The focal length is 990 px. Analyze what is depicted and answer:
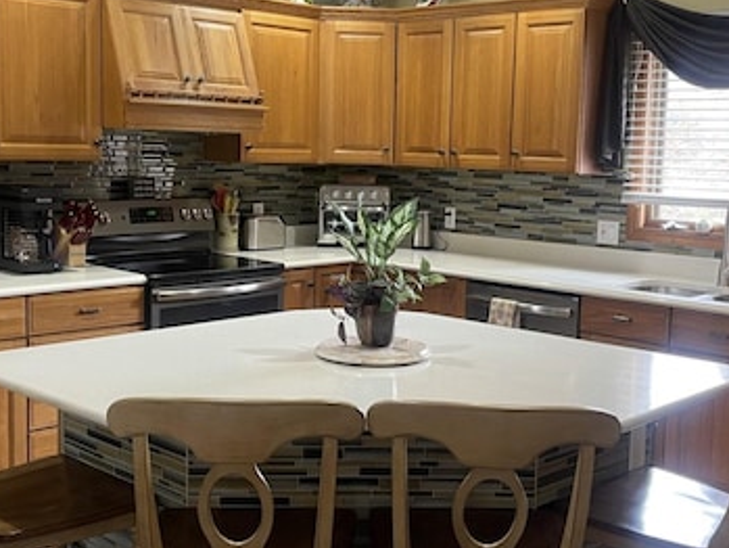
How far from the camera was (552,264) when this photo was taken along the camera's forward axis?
4.87 m

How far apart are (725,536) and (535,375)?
614 mm

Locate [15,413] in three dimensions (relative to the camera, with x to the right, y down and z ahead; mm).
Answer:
(-1296, 515, 3691)

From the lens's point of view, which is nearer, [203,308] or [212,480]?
[212,480]

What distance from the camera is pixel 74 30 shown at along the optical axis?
13.3ft

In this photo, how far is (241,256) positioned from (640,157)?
1965 millimetres

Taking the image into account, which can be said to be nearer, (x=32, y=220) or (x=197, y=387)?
(x=197, y=387)

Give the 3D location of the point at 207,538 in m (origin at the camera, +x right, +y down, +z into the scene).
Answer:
(-0.30, 0.50, 1.89)

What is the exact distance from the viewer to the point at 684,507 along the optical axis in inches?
90.8

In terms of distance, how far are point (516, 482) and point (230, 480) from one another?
73 centimetres

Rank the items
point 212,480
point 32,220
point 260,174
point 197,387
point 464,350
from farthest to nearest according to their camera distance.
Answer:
point 260,174 > point 32,220 > point 464,350 > point 197,387 > point 212,480

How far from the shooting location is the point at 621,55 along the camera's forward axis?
176 inches

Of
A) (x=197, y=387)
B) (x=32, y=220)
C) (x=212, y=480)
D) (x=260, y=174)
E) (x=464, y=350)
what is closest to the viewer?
(x=212, y=480)

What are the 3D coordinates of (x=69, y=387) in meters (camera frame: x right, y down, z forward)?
(-0.66, 0.25, 2.22)

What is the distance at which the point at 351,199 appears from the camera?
5.29 meters

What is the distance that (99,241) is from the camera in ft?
15.0

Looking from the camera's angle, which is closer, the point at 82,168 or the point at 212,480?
the point at 212,480

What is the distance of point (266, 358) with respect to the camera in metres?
2.59

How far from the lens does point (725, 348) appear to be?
3.61m

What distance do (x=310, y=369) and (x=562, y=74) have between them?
250 cm

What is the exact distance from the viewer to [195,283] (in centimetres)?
419

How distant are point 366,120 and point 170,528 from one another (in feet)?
10.7

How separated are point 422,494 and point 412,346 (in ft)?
1.68
